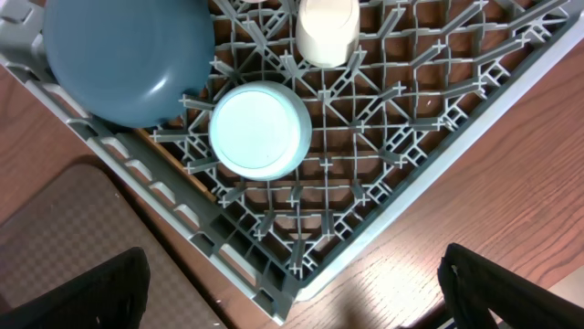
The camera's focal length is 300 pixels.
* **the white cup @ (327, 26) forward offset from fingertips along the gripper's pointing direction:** 24.0 centimetres
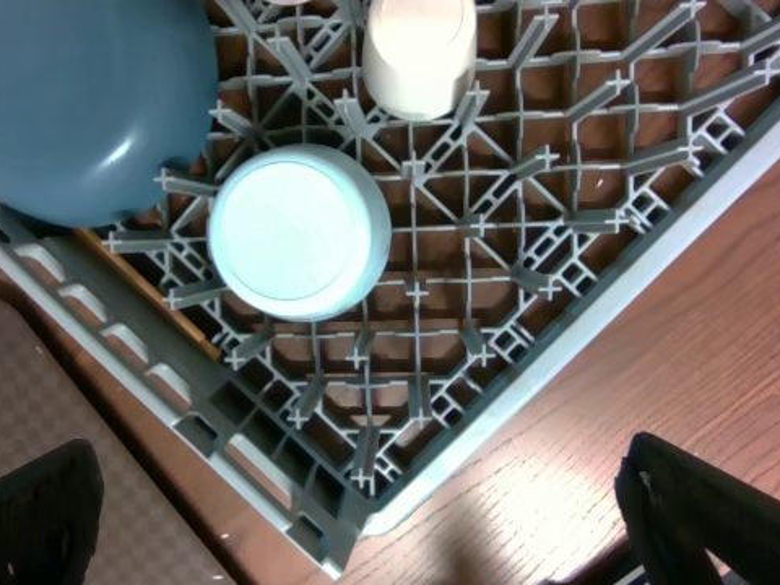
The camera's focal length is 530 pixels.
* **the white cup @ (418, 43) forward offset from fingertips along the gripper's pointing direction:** 23.9 centimetres
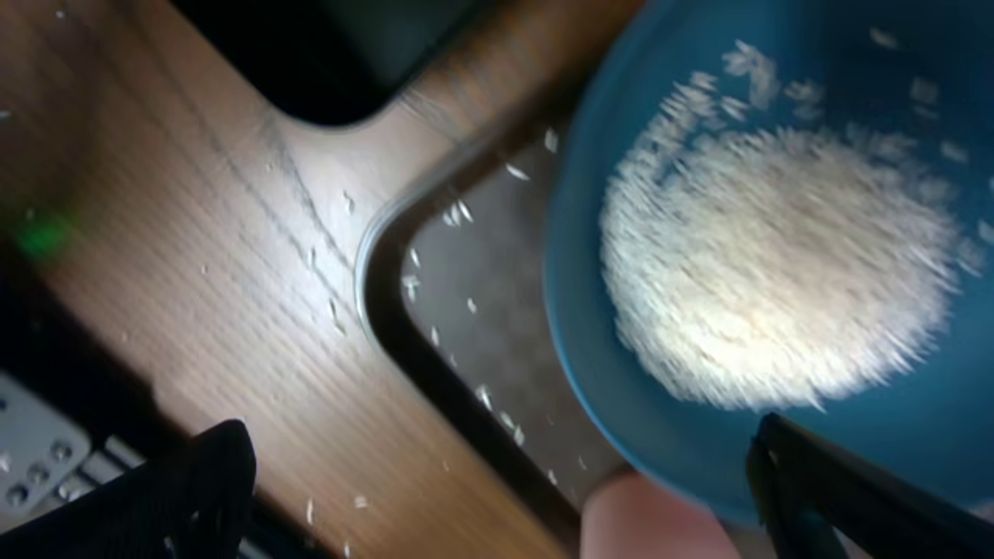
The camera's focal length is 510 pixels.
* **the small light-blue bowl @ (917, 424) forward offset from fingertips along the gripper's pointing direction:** 8.0 centimetres
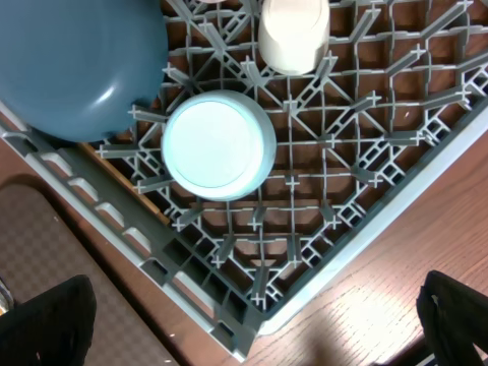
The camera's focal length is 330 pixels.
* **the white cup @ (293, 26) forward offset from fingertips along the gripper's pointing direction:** 23.9 centimetres
